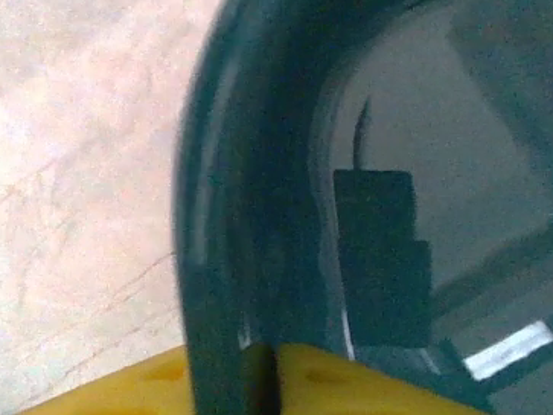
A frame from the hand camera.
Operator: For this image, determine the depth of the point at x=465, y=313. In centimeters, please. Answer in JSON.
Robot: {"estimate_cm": 13}
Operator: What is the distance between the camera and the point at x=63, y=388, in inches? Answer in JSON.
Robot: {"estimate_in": 6}
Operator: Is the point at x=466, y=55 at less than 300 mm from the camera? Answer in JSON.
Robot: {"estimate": true}
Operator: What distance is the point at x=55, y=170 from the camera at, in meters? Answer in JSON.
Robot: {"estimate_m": 0.13}
